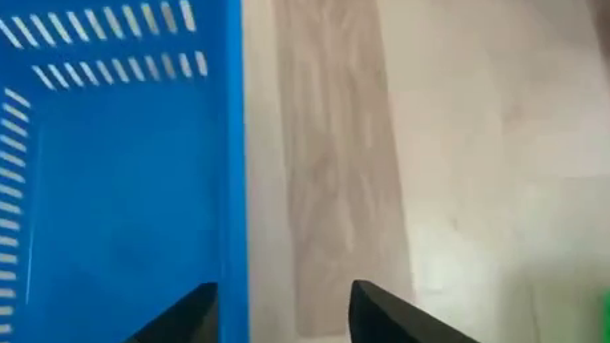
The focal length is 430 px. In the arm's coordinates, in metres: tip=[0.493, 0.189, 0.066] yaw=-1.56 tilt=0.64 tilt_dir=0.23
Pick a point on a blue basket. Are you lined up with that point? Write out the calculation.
Blue basket: at (67, 200)
Going straight down, the gripper lands at: (294, 315)
Error right in the image ≈ -0.101 m
Error up in the image ≈ 0.051 m
Image right, in the arm's axes = (cos(yaw), sin(yaw)) = (cos(-1.56), sin(-1.56)) = (0.011, -1.000)
Image up, in the arm's axes = (-sin(yaw), cos(yaw)) = (1.000, 0.011)
Move = error right × image right + error up × image up = -0.101 × (0.011, -1.000) + 0.051 × (1.000, 0.011) = (0.050, 0.102) m
Goal = tip + move = (0.493, 0.189) + (0.050, 0.102) = (0.543, 0.291) m
Distance to move = √(0.050² + 0.102²) = 0.114 m
Lined up (within 0.02 m)? 0.114 ≥ 0.02, so no
